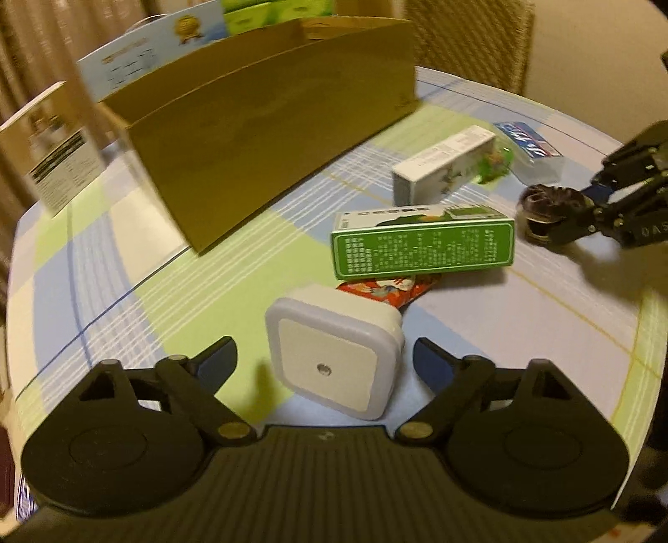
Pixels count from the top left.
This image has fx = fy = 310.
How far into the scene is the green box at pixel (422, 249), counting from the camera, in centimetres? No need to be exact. About 17 cm
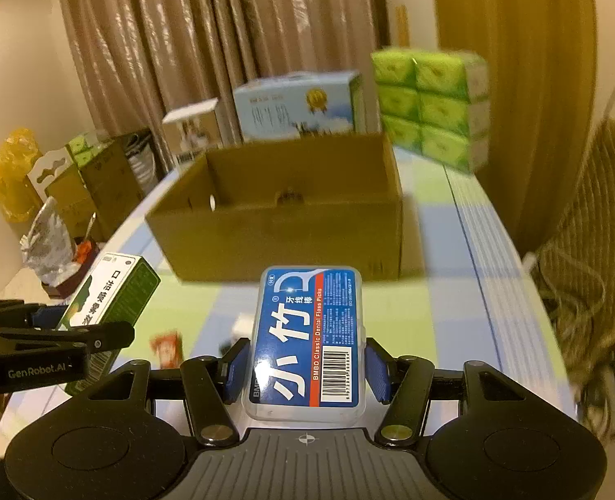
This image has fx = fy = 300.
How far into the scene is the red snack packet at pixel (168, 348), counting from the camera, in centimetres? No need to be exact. About 34 cm
